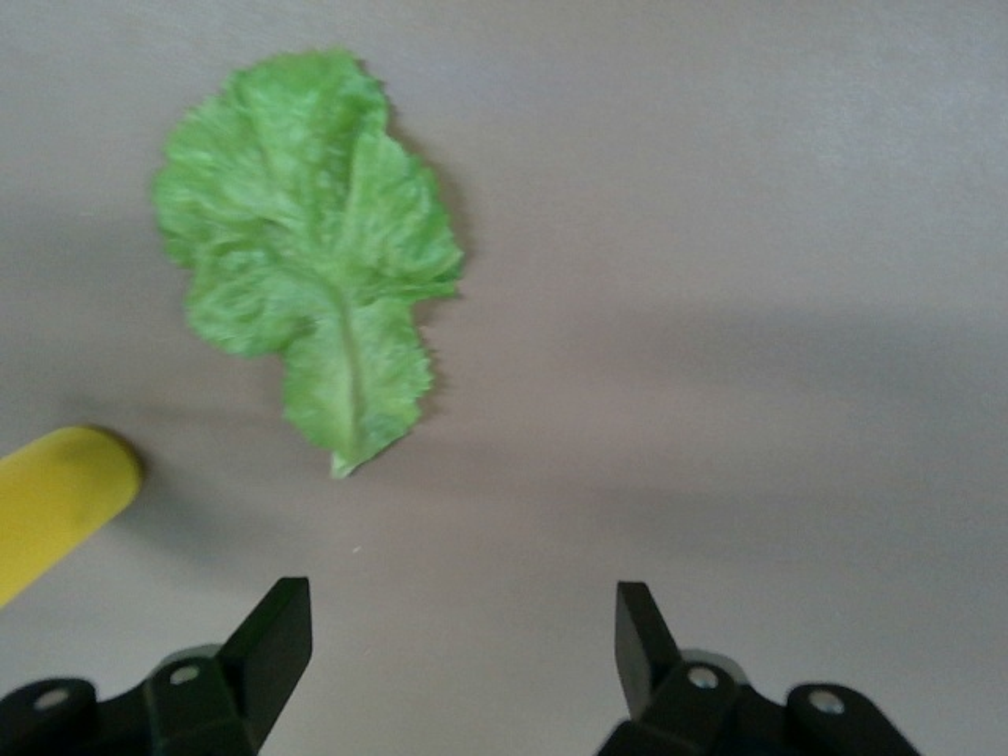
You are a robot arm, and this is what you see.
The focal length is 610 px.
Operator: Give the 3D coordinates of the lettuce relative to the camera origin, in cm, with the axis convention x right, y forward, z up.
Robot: (-8.1, 24.2, 6.2)
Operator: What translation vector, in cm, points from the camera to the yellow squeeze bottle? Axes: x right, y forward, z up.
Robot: (-18.5, 25.4, -4.2)
